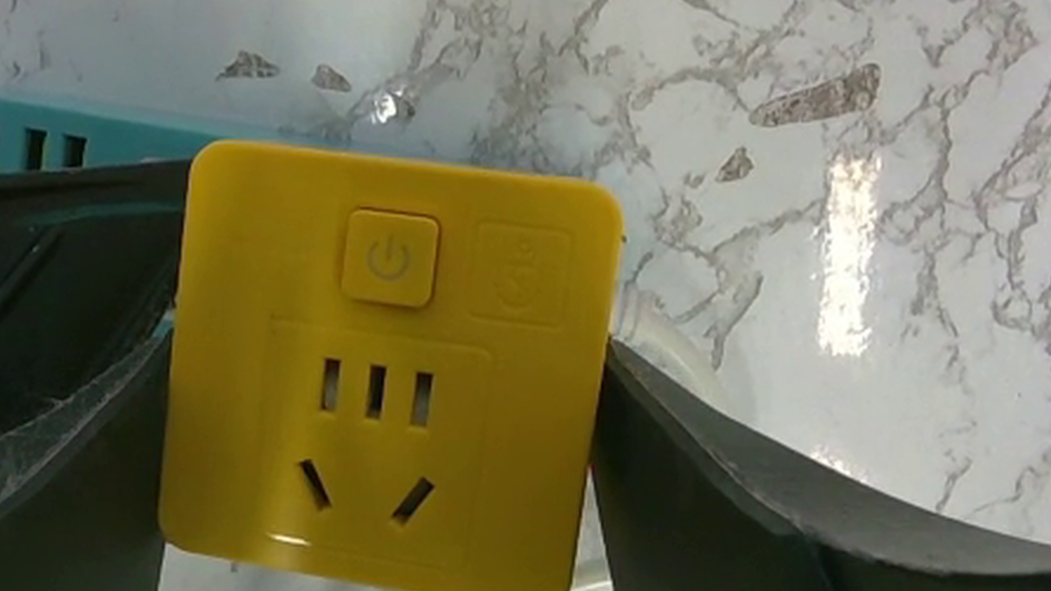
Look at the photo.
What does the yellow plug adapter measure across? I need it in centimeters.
5.8cm

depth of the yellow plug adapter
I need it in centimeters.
12.4cm

